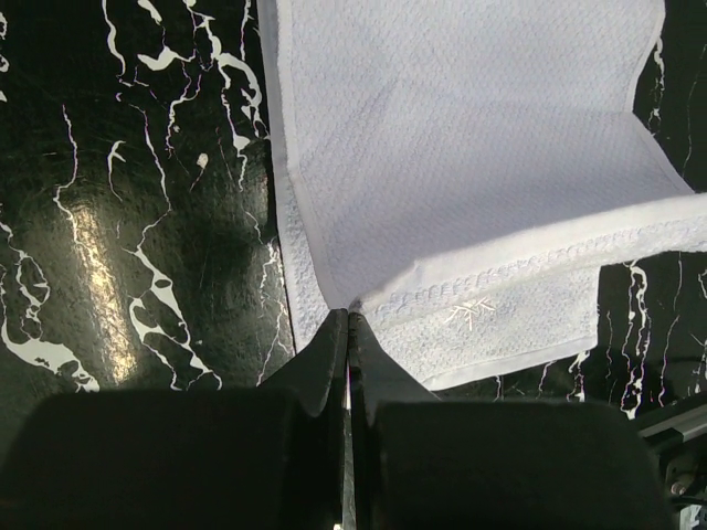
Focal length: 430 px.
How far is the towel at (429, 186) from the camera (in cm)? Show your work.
Physical size: about 23.0 cm
Endpoints: (276, 201), (670, 165)
Apparent size = sqrt((670 - 276)^2 + (201 - 165)^2) = 396 px
Depth = focal length * physical size / apparent size = 430 * 23.0 / 396 = 25.0 cm
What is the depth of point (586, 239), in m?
0.191
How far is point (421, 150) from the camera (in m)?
0.238
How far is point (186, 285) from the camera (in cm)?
22.4
